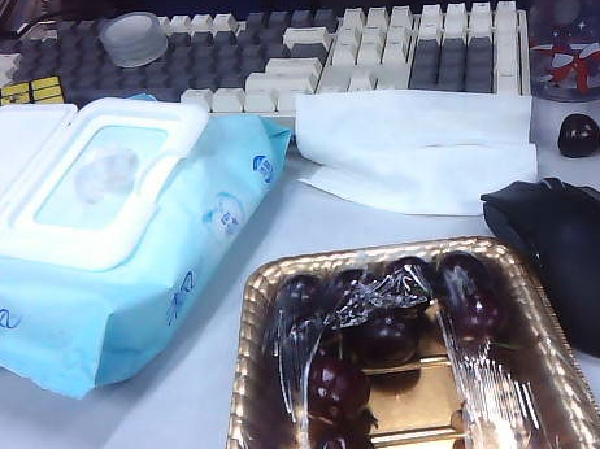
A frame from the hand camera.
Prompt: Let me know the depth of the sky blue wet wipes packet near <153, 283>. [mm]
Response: 271 mm

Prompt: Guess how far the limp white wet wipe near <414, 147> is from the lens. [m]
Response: 0.383 m

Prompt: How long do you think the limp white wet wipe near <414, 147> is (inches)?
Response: 6.1 in

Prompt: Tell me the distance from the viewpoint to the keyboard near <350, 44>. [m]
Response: 0.452 m

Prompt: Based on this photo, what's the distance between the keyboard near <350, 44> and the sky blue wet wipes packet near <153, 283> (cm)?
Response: 26.5 cm

